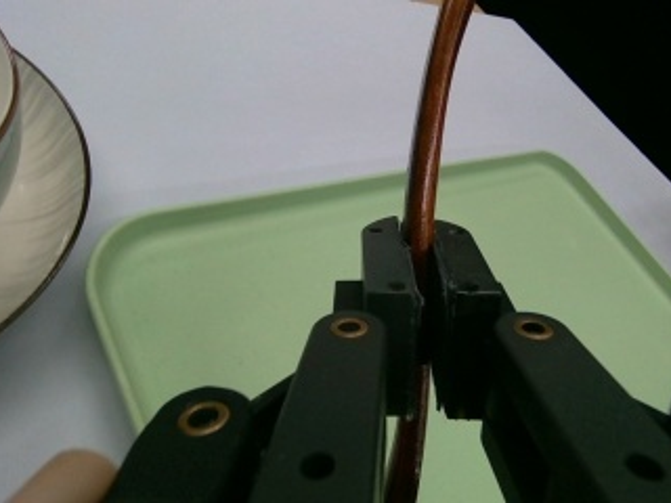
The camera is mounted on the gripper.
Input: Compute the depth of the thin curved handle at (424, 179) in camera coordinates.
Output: Roughly 9.7 cm
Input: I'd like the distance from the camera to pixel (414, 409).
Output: Roughly 8.6 cm
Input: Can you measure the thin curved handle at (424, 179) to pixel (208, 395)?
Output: Roughly 6.1 cm
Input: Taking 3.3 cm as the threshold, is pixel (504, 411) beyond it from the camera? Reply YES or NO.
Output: YES
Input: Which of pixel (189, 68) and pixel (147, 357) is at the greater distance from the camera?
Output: Pixel (189, 68)
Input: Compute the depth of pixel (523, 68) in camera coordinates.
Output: Roughly 50.5 cm
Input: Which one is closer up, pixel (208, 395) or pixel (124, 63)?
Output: Pixel (208, 395)
